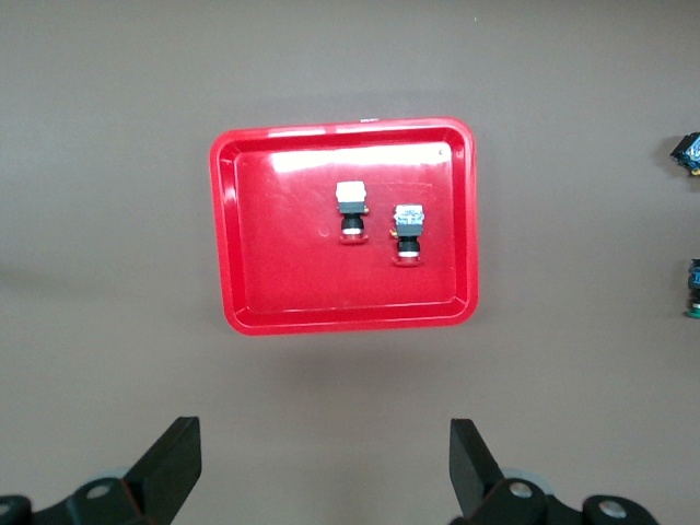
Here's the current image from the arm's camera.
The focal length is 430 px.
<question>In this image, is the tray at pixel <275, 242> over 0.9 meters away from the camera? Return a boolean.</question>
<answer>False</answer>
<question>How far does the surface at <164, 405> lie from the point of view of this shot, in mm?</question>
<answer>About 604 millimeters.</answer>
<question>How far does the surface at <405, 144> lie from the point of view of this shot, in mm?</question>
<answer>About 551 millimeters.</answer>
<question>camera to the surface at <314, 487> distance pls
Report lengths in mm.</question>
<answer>About 619 millimeters.</answer>
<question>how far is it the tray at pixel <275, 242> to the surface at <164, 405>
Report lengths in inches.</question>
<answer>About 11.3 inches.</answer>
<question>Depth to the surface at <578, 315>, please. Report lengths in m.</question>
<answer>About 0.581 meters.</answer>
